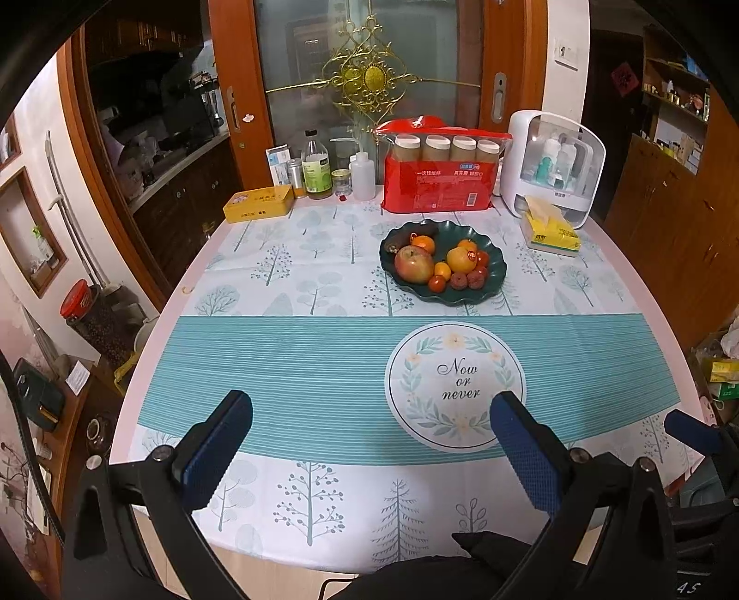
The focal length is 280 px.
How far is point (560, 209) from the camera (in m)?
0.576
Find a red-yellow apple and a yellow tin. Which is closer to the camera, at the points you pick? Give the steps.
Red-yellow apple: at (414, 264), depth ≈ 45.2 cm
Yellow tin: at (259, 203), depth ≈ 66.5 cm
Depths: 45.2 < 66.5
Closer: red-yellow apple
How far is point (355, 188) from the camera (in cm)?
70.6
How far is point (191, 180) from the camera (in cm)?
140.8
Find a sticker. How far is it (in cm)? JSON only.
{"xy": [472, 256], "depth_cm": 46.9}
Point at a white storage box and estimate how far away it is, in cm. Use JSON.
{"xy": [552, 166], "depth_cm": 57.6}
